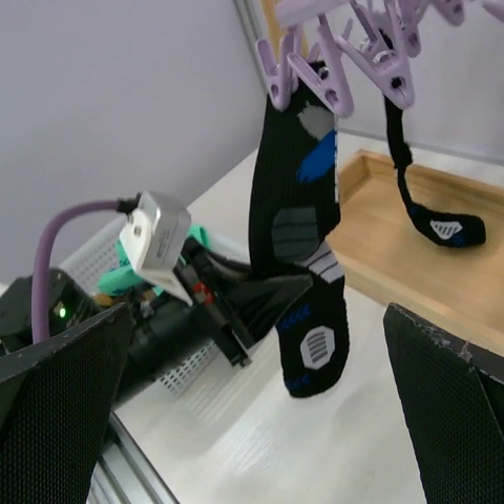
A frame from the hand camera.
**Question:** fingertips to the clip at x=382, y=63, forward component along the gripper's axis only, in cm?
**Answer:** About 17.7 cm.

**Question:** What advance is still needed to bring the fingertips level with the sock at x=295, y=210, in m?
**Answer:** About 0.162 m.

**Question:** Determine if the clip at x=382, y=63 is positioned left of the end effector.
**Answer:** No.

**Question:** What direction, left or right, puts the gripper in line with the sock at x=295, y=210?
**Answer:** Right.

